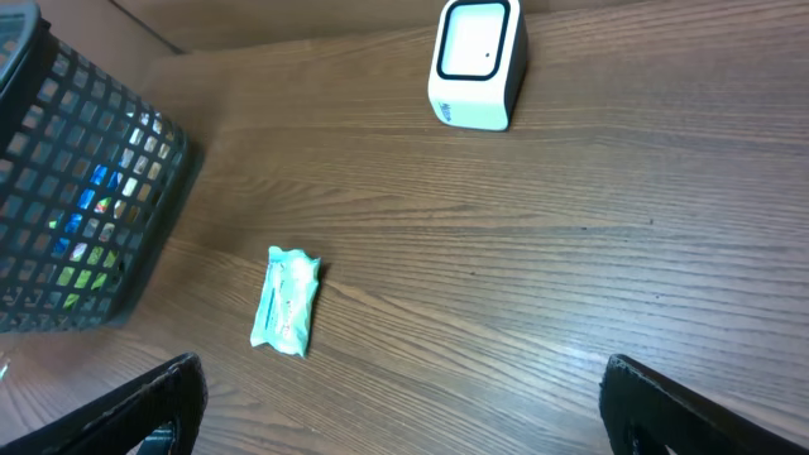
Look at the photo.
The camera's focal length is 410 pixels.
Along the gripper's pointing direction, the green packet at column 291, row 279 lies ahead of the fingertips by 0.343 m.
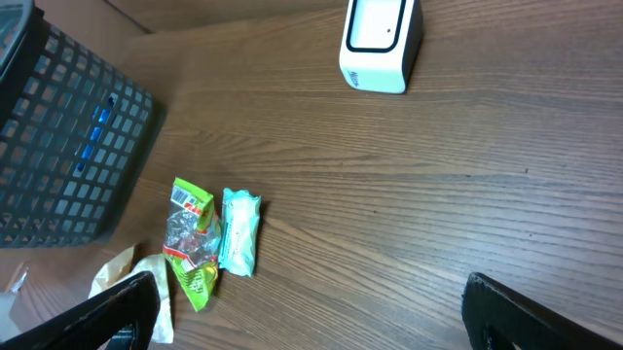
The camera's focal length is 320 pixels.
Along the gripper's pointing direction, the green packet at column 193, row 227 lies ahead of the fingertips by 0.318 m.
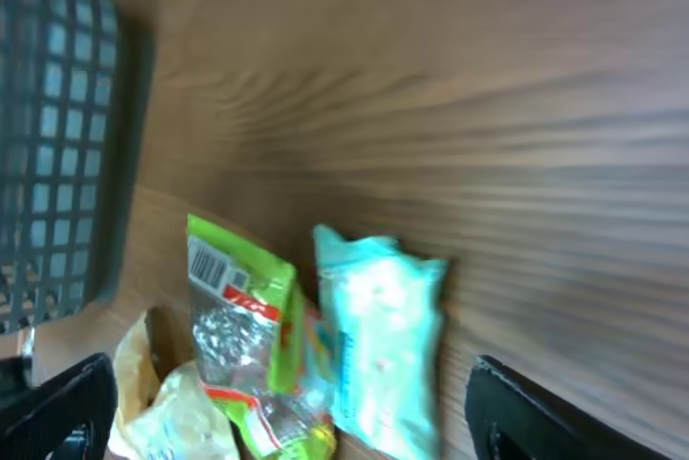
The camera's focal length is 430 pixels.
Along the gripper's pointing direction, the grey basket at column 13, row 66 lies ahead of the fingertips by 0.292 m.
